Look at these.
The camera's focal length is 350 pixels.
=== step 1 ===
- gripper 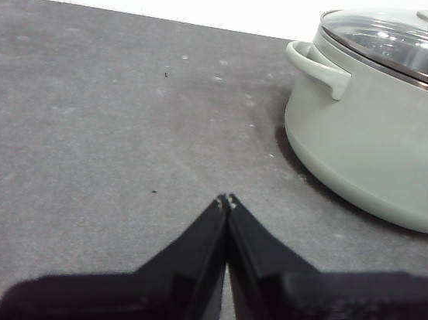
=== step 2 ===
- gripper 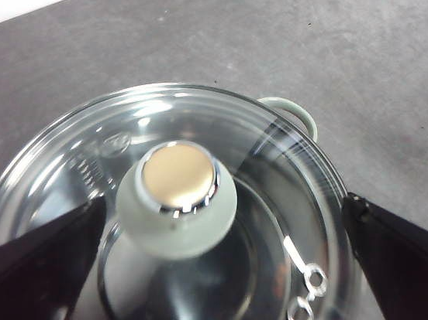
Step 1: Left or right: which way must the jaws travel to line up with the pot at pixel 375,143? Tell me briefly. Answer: Right for the pot at pixel 375,143.
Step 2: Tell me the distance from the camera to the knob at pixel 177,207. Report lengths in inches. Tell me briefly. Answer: Somewhere near 7.5 inches.
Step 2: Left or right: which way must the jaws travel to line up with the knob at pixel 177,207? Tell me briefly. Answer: Left, no doubt.
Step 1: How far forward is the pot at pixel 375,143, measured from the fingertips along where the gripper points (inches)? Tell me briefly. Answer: Close to 5.7 inches.
